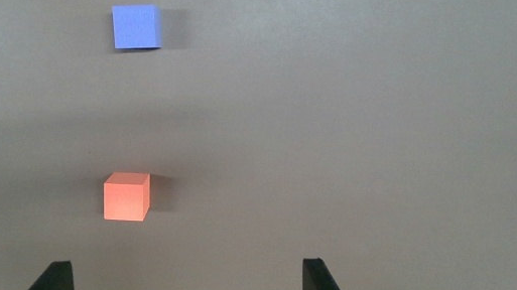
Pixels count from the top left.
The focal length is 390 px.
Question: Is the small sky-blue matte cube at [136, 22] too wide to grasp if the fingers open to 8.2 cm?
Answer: No.

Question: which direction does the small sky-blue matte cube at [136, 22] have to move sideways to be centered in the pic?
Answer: Right.

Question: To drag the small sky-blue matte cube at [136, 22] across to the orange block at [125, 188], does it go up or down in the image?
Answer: Down.

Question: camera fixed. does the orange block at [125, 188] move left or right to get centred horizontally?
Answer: Right.

